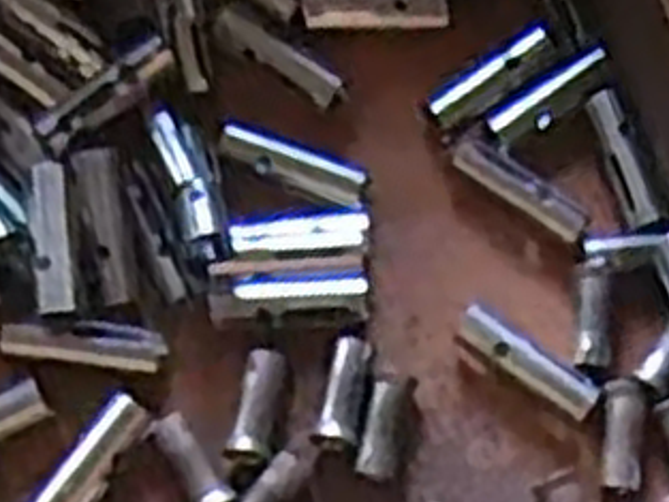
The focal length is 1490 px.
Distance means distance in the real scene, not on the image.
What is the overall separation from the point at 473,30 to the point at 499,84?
0.83 inches

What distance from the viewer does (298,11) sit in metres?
0.382

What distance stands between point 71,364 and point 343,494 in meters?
0.069

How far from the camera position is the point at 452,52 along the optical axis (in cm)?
38.4

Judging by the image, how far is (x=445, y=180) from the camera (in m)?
0.373

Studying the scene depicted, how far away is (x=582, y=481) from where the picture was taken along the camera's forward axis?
13.53 inches

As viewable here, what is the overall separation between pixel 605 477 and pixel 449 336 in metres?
0.050

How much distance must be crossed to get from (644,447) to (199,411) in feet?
0.342

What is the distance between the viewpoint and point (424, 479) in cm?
34.9

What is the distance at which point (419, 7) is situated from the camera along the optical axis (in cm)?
38.0

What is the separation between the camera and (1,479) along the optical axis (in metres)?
0.347

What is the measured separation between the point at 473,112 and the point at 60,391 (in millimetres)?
119

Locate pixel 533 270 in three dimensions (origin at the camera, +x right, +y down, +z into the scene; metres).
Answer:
(0.049, 0.005, 0.364)

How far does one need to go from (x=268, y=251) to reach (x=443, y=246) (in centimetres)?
4.4

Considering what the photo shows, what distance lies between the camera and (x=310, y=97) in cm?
37.8

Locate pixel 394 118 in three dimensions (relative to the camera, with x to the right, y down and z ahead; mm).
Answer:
(15, -34, 379)

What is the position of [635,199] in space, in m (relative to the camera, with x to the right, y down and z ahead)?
(0.074, -0.013, 0.361)

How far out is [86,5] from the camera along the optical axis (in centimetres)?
38.5
